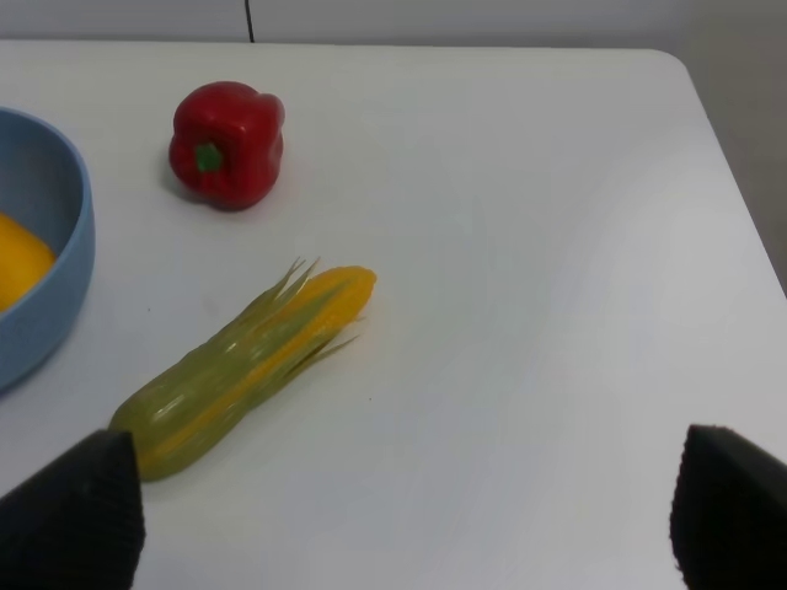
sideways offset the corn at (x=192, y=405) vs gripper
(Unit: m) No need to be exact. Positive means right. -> -0.10
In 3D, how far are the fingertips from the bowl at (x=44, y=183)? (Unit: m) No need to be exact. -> 0.43
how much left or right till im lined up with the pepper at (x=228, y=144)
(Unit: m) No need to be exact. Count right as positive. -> -0.10
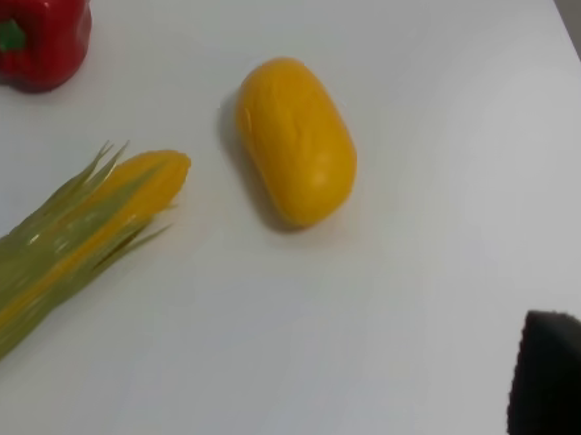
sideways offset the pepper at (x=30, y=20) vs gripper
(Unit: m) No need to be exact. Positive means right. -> -0.11
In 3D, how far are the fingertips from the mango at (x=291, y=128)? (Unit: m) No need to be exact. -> 0.35
